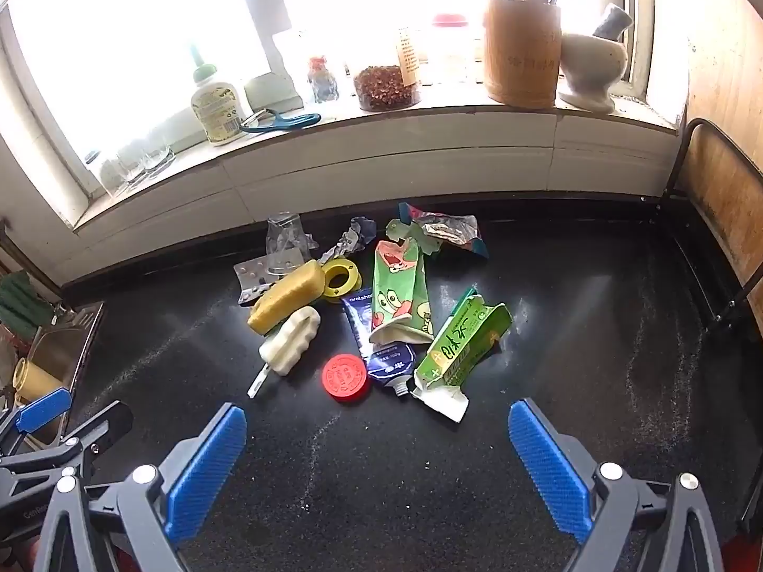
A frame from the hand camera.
Question: The green carton at [474, 325] — how wide is it in reality in inches? Reply in plain English.
Answer: I'd estimate 2.0 in.

